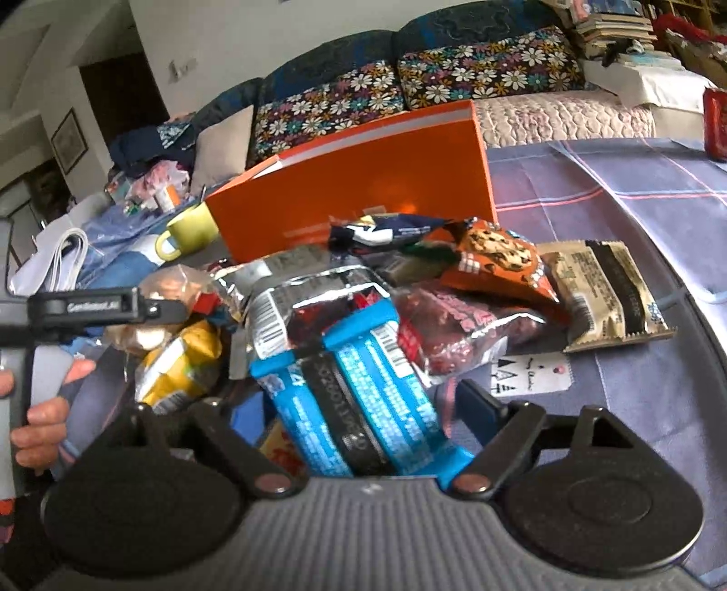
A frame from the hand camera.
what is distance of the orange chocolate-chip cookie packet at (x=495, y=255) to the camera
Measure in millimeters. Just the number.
189
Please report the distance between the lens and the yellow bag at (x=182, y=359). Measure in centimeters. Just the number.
19.9
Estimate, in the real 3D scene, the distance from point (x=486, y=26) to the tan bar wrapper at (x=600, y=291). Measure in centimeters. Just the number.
153.7
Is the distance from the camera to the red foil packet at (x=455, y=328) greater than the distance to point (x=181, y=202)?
no
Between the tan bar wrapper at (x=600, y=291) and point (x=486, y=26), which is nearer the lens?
tan bar wrapper at (x=600, y=291)
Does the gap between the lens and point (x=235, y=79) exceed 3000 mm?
no
